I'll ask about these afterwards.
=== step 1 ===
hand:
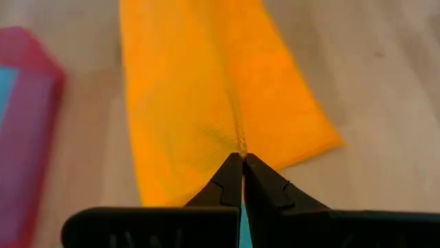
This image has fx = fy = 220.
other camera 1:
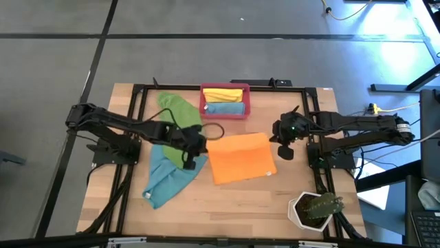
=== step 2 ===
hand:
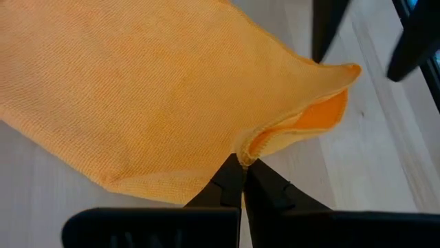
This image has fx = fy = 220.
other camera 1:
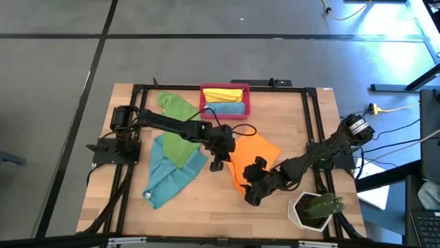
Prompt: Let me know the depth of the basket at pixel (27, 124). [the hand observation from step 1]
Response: About 23.4 centimetres

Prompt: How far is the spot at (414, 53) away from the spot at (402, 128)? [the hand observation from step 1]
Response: About 10.8 centimetres

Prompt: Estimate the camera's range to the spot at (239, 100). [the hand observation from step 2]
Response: About 20.2 centimetres

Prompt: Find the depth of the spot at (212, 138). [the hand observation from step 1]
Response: About 23.7 centimetres

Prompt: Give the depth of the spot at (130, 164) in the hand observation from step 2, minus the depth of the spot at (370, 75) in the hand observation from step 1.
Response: -10.2 centimetres

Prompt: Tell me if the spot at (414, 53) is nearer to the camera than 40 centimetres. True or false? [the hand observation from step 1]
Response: True

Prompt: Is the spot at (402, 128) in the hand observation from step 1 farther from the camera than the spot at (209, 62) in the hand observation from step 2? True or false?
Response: True

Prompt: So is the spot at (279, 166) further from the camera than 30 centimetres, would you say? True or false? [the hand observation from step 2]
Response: False

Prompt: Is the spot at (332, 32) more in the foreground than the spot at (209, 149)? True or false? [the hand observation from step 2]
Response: True

